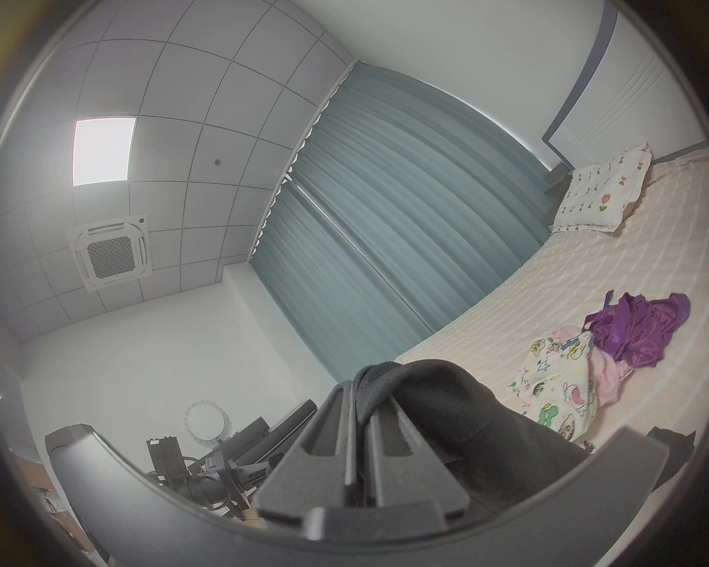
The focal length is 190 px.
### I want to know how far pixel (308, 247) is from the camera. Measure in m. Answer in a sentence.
It's about 2.29 metres away.

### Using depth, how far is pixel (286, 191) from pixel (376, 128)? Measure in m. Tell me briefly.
Close to 1.38 metres.

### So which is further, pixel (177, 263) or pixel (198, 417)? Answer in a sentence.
Pixel (177, 263) is deeper.

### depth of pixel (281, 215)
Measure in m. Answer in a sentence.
I'd estimate 2.44 metres.

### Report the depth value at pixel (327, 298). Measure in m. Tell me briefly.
Roughly 2.32 metres.

